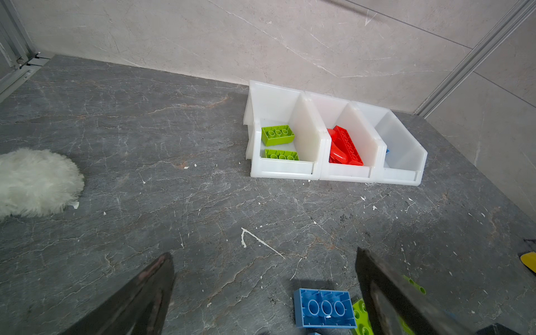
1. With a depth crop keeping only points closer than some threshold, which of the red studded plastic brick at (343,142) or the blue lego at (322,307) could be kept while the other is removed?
The blue lego
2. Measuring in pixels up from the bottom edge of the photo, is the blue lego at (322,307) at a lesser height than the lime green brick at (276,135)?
Yes
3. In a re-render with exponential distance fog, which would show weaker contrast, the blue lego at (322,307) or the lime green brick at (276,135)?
The lime green brick
